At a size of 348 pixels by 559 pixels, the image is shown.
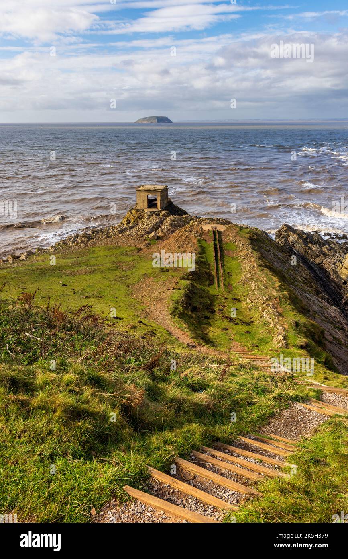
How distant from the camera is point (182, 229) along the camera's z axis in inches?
1070

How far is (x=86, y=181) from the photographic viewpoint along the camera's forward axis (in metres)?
72.2

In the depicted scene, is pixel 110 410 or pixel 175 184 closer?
pixel 110 410

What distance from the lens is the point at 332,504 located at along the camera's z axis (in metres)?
5.73

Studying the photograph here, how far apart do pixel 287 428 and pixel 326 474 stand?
2497 mm

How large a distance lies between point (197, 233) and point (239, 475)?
67.5ft

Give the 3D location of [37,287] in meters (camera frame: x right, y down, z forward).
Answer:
(-7.47, 0.45, 20.14)

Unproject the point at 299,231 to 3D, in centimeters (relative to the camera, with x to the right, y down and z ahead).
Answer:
(1234, -471, 3622)

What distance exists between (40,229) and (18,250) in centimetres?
813

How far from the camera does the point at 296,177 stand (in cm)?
7756

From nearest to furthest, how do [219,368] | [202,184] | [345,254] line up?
[219,368] < [345,254] < [202,184]

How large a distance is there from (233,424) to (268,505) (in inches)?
123

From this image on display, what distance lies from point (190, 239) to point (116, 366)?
1669cm

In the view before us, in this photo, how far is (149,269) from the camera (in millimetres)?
22734

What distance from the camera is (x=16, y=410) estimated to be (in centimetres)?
702

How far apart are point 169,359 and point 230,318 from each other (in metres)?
6.93

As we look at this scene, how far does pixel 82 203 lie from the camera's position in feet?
185

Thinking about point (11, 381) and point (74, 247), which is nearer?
point (11, 381)

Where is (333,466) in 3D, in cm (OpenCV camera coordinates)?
(296, 345, 683)

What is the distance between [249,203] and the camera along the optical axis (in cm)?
5681

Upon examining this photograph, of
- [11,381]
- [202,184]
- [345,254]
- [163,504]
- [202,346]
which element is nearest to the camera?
[163,504]

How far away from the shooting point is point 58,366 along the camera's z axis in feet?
29.9

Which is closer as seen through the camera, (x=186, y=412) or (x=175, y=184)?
(x=186, y=412)
